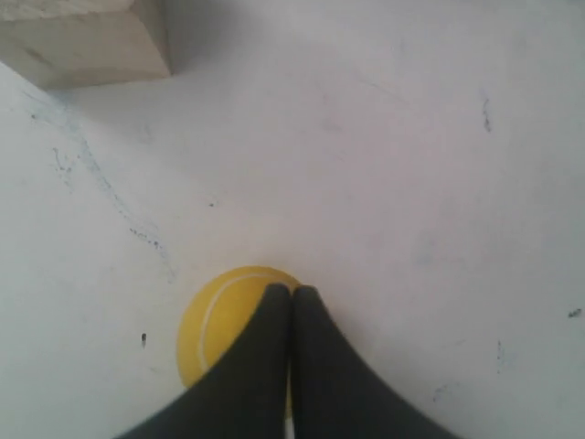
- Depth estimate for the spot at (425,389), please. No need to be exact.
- roughly 21 cm
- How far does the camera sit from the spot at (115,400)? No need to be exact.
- roughly 20 cm
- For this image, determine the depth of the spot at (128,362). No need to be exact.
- roughly 20 cm
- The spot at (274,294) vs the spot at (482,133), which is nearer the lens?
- the spot at (274,294)
